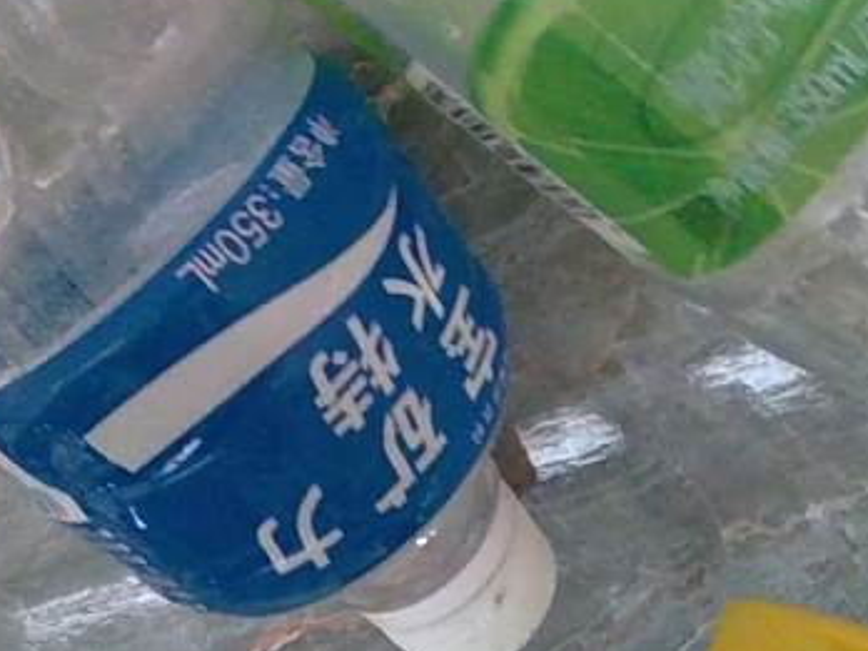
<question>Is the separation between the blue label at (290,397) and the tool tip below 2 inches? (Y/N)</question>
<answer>Y</answer>
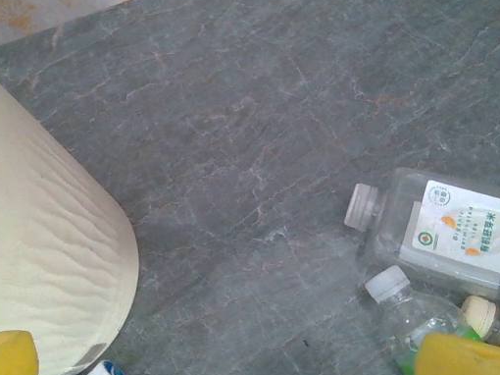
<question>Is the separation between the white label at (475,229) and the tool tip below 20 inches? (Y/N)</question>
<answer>Y</answer>
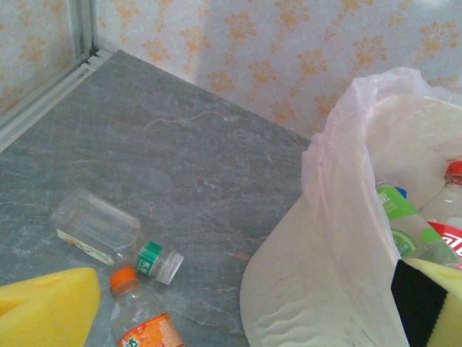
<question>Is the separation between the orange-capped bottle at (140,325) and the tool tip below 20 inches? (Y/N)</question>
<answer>Y</answer>
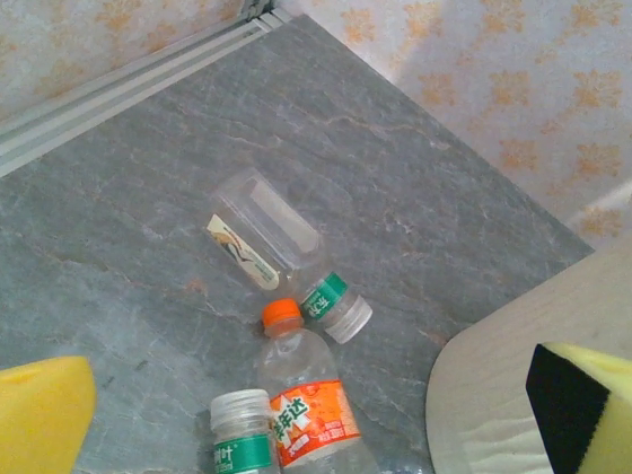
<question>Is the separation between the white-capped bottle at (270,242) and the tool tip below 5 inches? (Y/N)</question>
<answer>N</answer>
